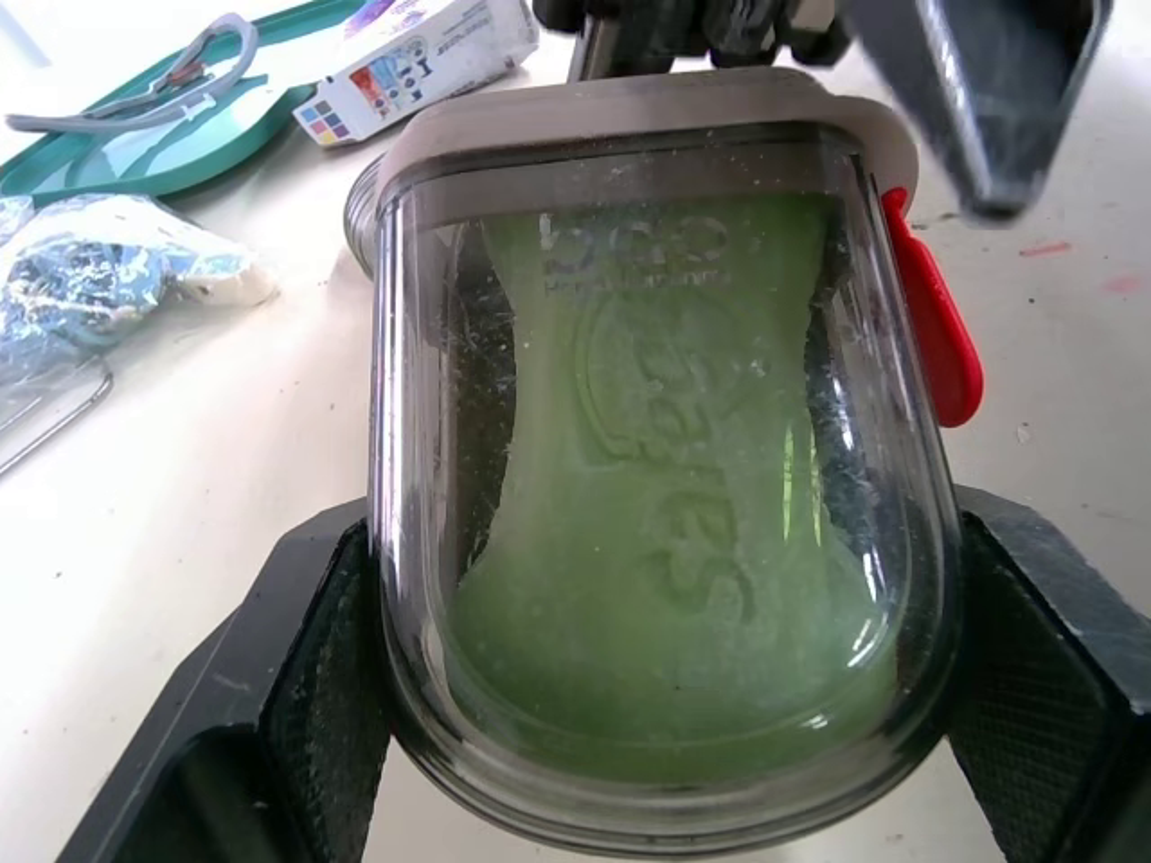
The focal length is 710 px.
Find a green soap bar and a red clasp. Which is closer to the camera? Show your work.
Green soap bar: pixel (660, 615), depth ≈ 7.1 cm
Red clasp: pixel (954, 367), depth ≈ 9.2 cm
Compare the depths: 7.1 < 9.2
Closer: green soap bar
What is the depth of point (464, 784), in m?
0.070
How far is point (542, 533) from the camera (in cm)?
7.4
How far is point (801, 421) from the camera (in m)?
0.075
